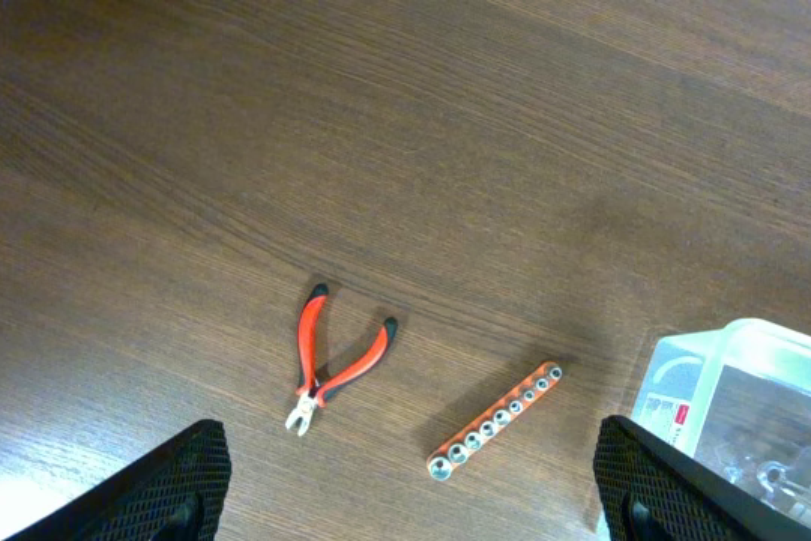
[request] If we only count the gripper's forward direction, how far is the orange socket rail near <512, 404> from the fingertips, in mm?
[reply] 212
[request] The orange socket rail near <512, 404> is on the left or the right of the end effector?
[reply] right
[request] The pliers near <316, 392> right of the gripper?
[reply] nope
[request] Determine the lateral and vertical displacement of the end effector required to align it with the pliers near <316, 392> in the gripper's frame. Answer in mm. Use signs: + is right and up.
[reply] [-74, -166]
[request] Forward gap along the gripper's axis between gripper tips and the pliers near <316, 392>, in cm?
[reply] 21.3
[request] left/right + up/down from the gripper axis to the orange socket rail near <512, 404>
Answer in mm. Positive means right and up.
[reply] [72, -176]
